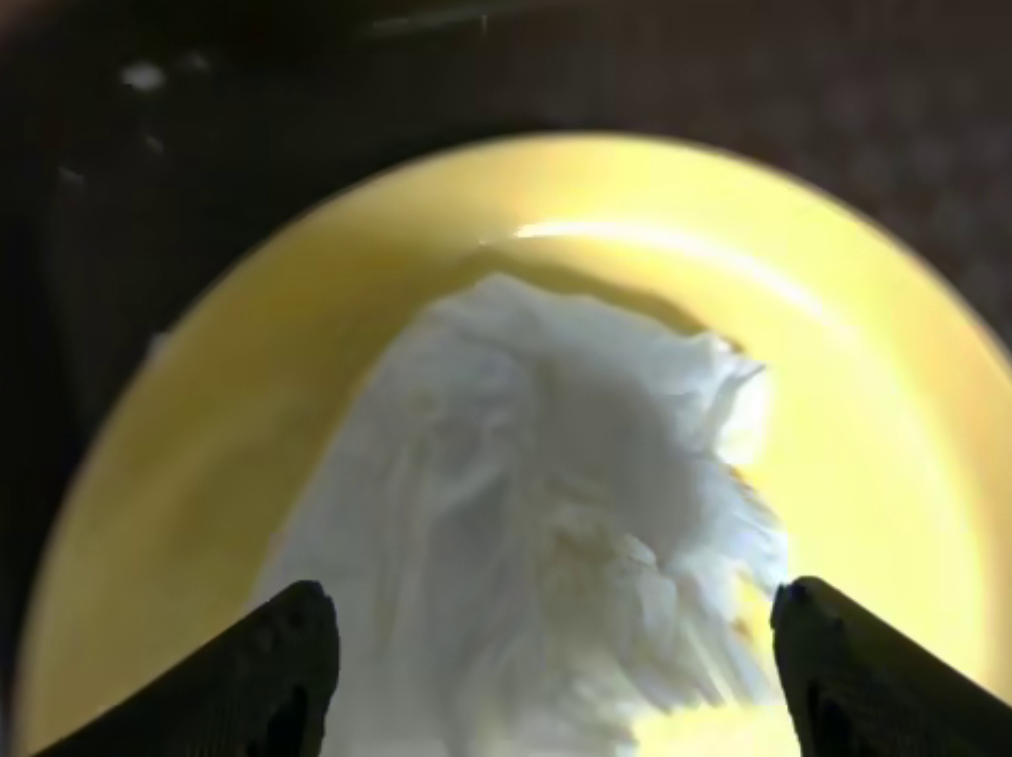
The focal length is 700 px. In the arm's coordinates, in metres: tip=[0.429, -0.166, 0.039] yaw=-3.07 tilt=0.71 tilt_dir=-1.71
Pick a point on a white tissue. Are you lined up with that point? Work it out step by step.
White tissue: pixel (529, 529)
Going straight down, the gripper lands at: (513, 596)
Error right in the image ~ 0.003 m
Error up in the image ~ 0.012 m
Image right, in the arm's axes = (cos(yaw), sin(yaw)) = (cos(-3.07), sin(-3.07)) = (-0.997, -0.072)
Image up, in the arm's axes = (-sin(yaw), cos(yaw)) = (0.072, -0.997)
Move = error right * image right + error up * image up = 0.003 * (-0.997, -0.072) + 0.012 * (0.072, -0.997) = (-0.002, -0.012) m
Target = tip + move = (0.429, -0.166) + (-0.002, -0.012) = (0.427, -0.178) m
Distance to move = sqrt((-0.002)**2 + (-0.012)**2) = 0.012 m
Lined up (within 0.02 m)? 0.012 < 0.02, so yes
